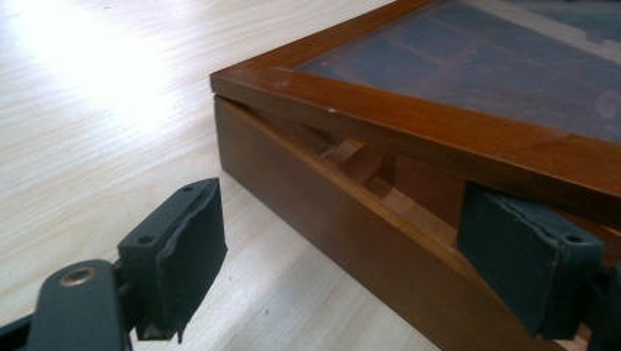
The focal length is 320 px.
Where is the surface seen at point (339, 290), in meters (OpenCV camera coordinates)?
(0.013, 0.054, 0.150)

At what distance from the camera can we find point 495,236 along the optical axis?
0.08 metres

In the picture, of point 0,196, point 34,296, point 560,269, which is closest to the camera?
point 560,269

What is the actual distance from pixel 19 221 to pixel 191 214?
13.8 centimetres

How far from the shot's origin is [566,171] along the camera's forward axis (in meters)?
0.07

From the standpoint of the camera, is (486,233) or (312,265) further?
(312,265)

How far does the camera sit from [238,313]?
137mm

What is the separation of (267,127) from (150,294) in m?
0.09

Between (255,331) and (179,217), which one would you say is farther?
(255,331)

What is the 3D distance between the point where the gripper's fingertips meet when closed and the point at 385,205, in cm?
1.9

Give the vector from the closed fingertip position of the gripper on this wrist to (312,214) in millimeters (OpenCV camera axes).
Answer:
(-9, 11, 37)

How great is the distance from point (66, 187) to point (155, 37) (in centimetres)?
17.0

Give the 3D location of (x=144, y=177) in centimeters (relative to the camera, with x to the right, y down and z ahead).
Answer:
(-9.4, 0.1, 17.8)

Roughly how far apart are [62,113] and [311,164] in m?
0.18

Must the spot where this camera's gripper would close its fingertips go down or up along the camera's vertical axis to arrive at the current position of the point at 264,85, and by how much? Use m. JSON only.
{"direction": "up", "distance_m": 0.045}

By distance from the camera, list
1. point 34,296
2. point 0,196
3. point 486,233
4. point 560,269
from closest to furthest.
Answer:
point 560,269 < point 486,233 < point 34,296 < point 0,196

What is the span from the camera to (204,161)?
7.54 inches

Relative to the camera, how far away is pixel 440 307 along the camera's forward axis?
12.5 centimetres

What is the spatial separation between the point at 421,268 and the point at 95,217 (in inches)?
6.11

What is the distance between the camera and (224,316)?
136 millimetres

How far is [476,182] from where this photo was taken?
0.08 m

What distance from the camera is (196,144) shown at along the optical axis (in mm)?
200

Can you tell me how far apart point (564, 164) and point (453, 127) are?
2.8 cm

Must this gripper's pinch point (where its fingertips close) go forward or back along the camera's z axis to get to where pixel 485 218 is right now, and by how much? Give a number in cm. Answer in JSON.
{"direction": "back", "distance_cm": 3.2}

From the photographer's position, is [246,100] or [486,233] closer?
[486,233]

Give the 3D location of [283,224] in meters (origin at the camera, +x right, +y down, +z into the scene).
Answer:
(-0.015, 0.026, 0.170)

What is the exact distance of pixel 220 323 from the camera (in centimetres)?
13.4
